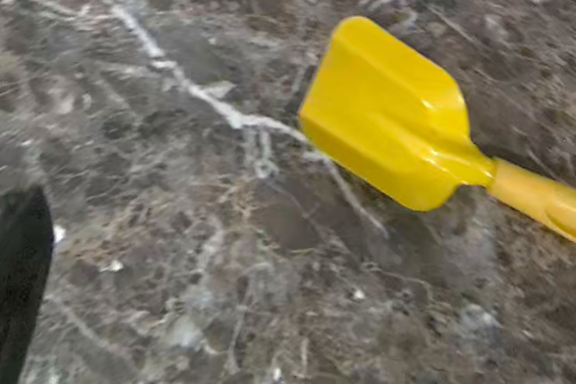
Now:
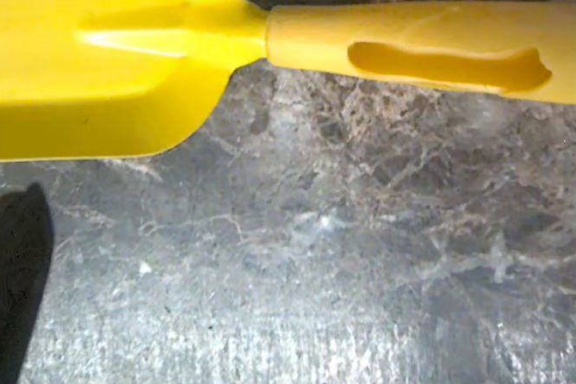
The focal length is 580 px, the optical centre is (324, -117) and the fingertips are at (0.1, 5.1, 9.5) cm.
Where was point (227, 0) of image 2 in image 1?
[462, 141]
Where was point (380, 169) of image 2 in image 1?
[528, 297]
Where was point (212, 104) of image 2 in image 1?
[442, 199]
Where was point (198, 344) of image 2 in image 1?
[381, 369]
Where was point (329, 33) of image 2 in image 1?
[534, 184]
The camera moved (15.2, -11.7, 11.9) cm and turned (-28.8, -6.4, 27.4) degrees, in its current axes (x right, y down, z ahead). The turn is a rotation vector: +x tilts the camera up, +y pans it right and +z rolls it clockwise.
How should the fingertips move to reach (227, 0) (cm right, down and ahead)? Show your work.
Match in image 1: (462, 141)
Lens distortion: small
With the camera's turn undone = (462, 141) rotated by (28.8, 6.4, -27.4) degrees = (556, -256)
Parallax in x = 556 − 227 = 329 px
Pixels from centre = 556 − 324 = 232 px
Depth = (focal length × move right − pixels from centre × move ahead) ÷ parallax = (580 × 15.2 − 232 × 11.9) ÷ 329 = (8816 − 2760.8) ÷ 329 = 6055.2 ÷ 329 = 18.4 cm
Right of the camera ≈ -3.1 cm
Down from the camera ≈ 3.5 cm
From the fingertips = (right, down, depth) − fingertips = (-3.1, 3.5, 18.4) − (0.1, 5.1, 9.5) = (-3.2, -1.6, 8.9) cm
If I closed now, would that point be between the fingertips? no
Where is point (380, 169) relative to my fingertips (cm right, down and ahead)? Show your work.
Match in image 1: (528, 297)
Lens distortion: small
With the camera's turn undone = (528, 297) rotated by (28.8, 6.4, -27.4) degrees = (655, -161)
Parallax in y = -161 − 169 = -330 px
Pixels from centre = -161 − (-117) = -44 px
Depth = (focal length × move down − pixels from centre × move ahead) ÷ parallax = (580 × (-11.7) − (-44) × 11.9) ÷ (-330) = (-6786 − (-523.6)) ÷ (-330) = -6262.4 ÷ (-330) = 19.0 cm
Right of the camera ≈ 1.8 cm
Down from the camera ≈ 8.7 cm
From the fingertips = (right, down, depth) − fingertips = (1.8, 8.7, 19.0) − (0.1, 5.1, 9.5) = (1.7, 3.6, 9.5) cm
If I closed now, would that point be between the fingertips? no
